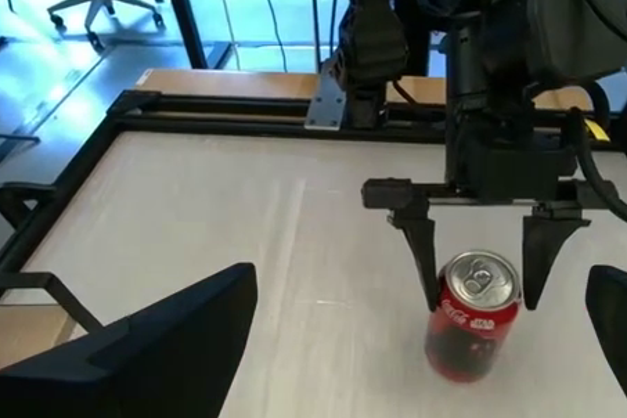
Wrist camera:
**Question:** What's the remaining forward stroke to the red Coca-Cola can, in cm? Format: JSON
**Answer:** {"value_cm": 18}

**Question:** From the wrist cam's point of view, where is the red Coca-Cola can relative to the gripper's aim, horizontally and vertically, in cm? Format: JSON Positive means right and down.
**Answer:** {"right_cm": 7, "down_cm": 13}

